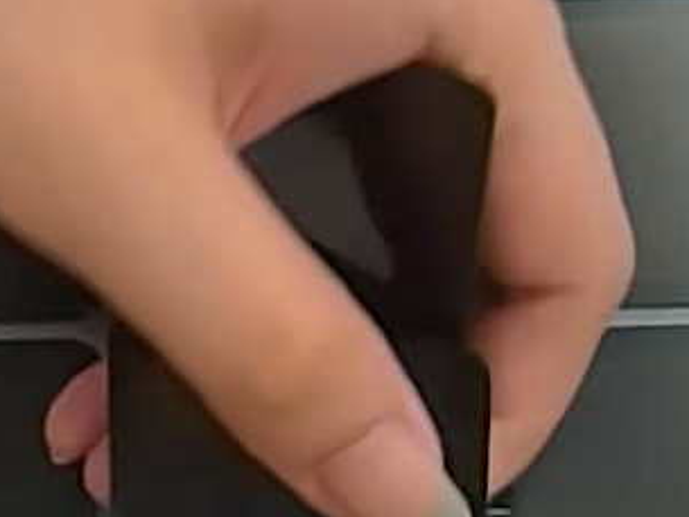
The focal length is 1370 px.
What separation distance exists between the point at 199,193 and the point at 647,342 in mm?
89

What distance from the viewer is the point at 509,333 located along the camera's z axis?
0.171 metres

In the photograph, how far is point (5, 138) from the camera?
147 mm

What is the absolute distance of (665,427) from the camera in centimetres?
20.5

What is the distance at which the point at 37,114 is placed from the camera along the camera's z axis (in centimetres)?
14.3

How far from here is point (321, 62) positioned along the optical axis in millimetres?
155

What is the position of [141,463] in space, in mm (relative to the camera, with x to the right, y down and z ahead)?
(-32, 32, 218)

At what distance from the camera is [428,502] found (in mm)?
165

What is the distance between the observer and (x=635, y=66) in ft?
0.757

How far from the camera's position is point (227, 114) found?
0.155 metres

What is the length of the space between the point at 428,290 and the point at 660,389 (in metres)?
0.046

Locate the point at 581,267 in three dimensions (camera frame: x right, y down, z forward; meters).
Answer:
(0.029, 0.001, 0.167)

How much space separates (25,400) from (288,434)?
0.066 metres

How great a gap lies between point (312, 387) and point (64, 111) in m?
0.040

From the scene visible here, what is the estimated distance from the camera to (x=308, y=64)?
0.508 feet

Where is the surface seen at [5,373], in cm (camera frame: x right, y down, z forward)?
(-5.1, 1.7, 20.9)
